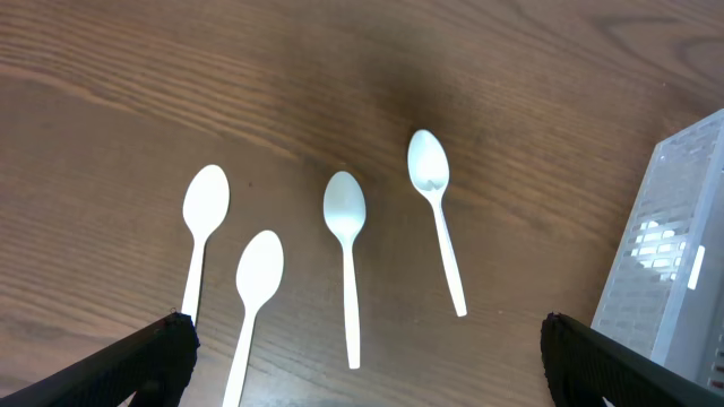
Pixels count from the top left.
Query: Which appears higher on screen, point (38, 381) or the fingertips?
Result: The fingertips.
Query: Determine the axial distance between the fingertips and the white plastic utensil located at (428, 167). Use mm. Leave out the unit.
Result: 245
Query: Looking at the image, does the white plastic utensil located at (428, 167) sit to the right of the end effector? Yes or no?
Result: Yes.
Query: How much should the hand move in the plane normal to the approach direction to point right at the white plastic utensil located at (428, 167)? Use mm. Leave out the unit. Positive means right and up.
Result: 58, -45
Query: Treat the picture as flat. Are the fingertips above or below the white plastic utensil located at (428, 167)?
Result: Below.
